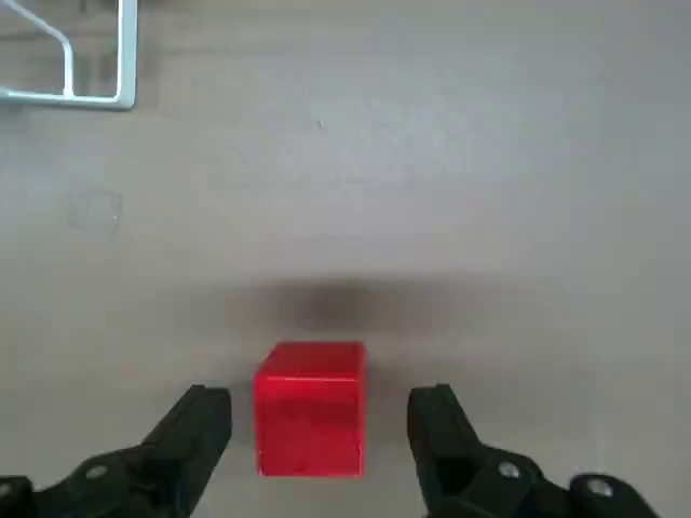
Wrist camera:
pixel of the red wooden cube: 310,409
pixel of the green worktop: No green worktop in view
